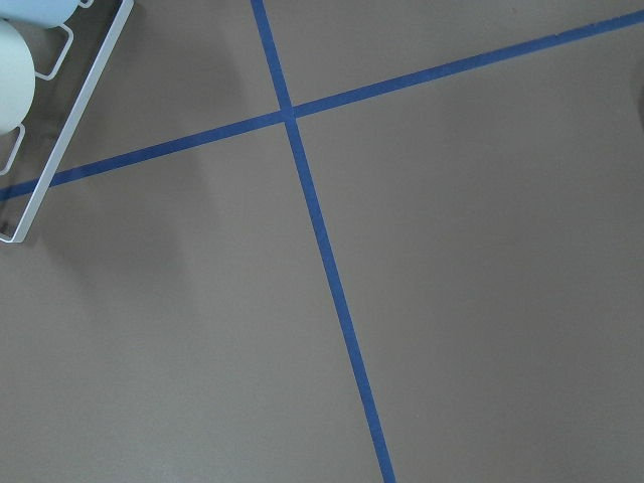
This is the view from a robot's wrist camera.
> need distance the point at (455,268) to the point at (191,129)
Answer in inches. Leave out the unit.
10
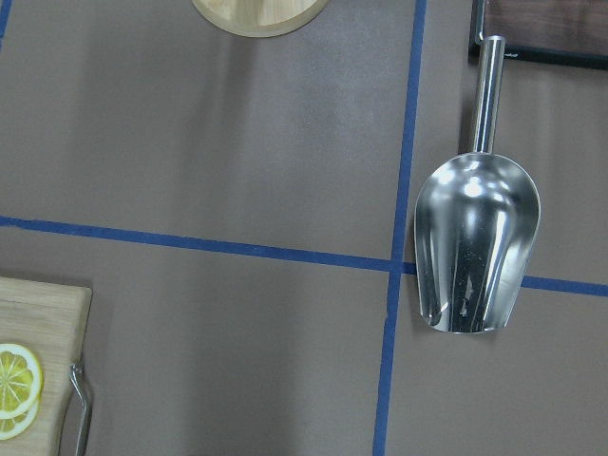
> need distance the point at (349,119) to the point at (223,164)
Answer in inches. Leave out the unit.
5
